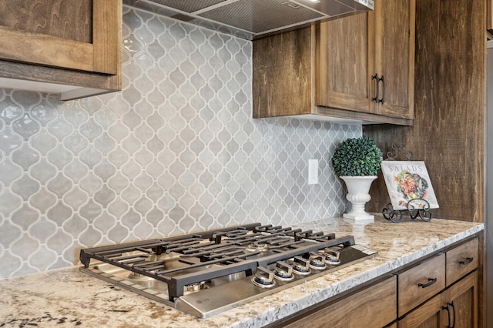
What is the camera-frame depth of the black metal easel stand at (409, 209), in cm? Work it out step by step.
Opposite edges: (381, 211), (430, 210)
Physical size across the line of sight ~ 25.9 cm
Apparent size = sqrt((430 - 381)**2 + (211 - 210)**2) = 49 px
Focal length ~ 440 px
Depth = focal length * physical size / apparent size = 440 * 25.9 / 49 = 232.6 cm
